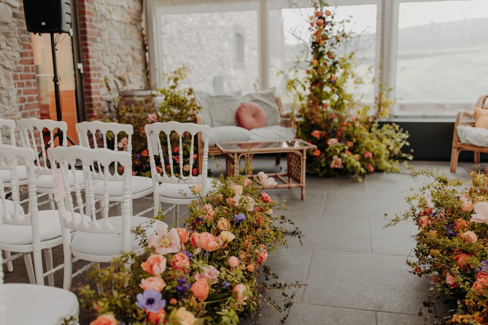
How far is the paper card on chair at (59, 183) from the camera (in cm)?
169.6
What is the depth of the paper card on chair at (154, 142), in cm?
254.2
